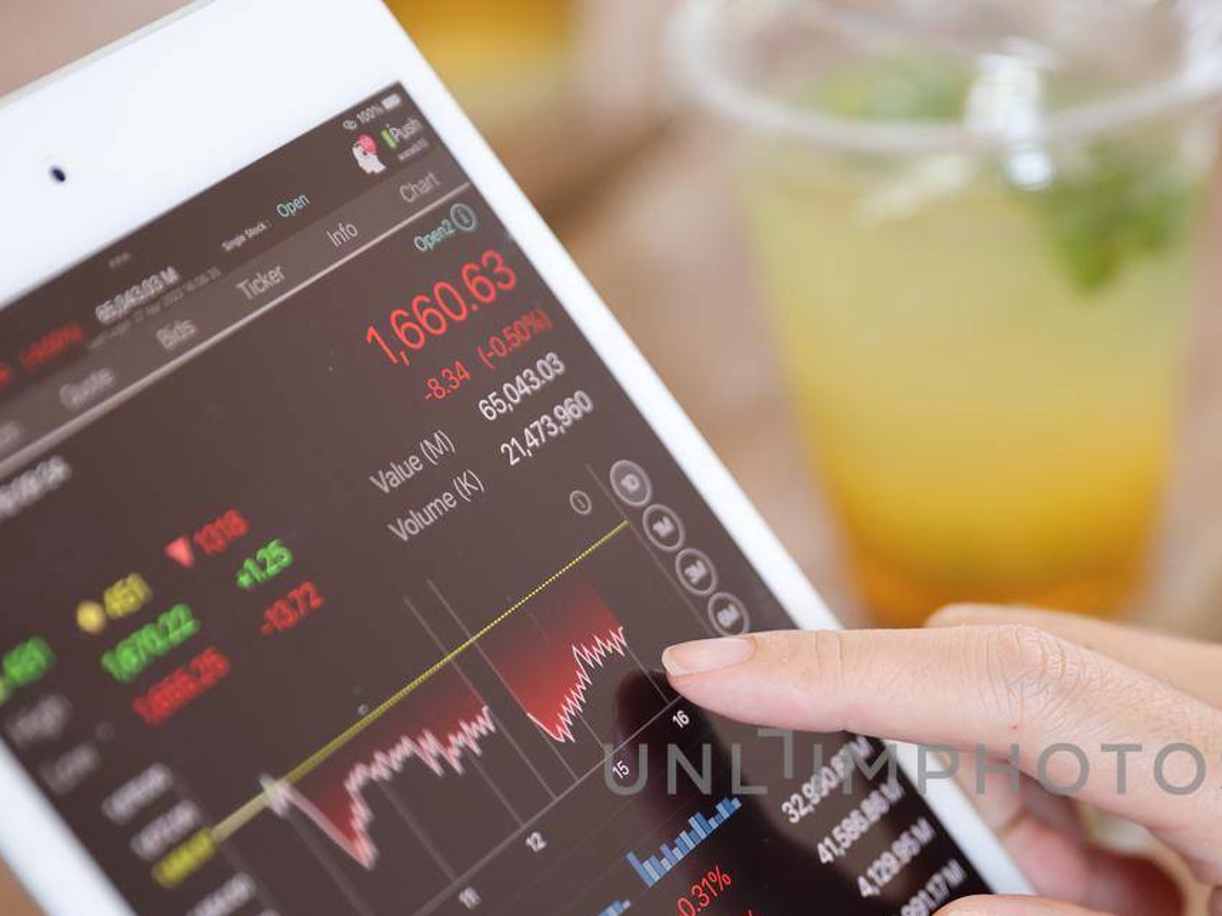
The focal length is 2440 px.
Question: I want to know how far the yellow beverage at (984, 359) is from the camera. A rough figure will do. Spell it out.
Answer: four hundred twenty-five millimetres

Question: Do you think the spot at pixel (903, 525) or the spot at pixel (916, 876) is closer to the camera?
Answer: the spot at pixel (916, 876)

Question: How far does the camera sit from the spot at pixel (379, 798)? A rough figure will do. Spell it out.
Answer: three hundred five millimetres

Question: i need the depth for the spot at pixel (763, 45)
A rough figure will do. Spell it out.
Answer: four hundred forty-nine millimetres

